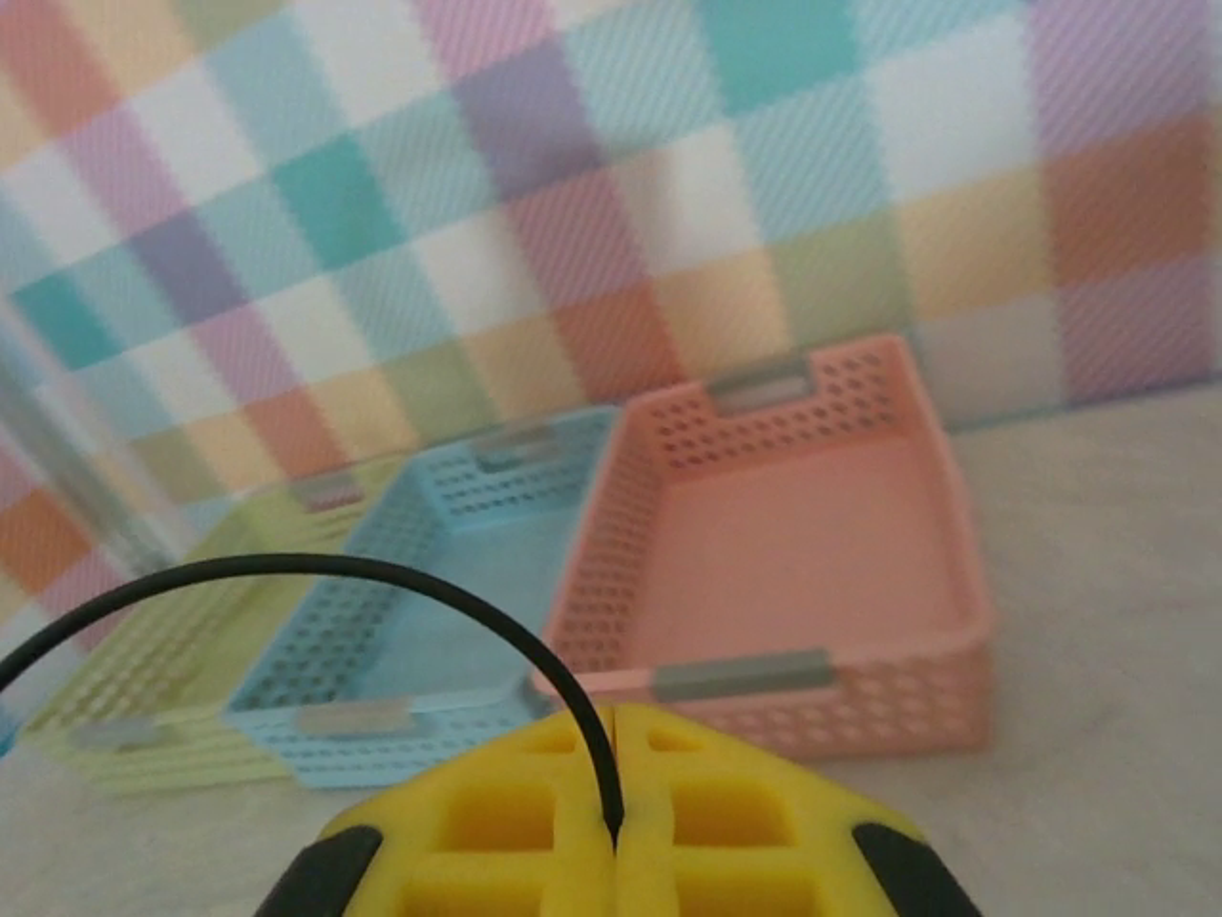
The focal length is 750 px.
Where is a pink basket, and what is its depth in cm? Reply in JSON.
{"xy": [774, 581], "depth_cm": 47.8}
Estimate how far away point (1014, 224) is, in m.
0.487
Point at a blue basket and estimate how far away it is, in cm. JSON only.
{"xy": [379, 682], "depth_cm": 54.6}
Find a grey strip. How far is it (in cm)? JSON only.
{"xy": [787, 669], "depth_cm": 31.1}
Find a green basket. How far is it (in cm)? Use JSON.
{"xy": [134, 725], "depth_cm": 47.3}
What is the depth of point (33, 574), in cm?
78.5
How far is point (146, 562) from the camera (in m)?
0.885
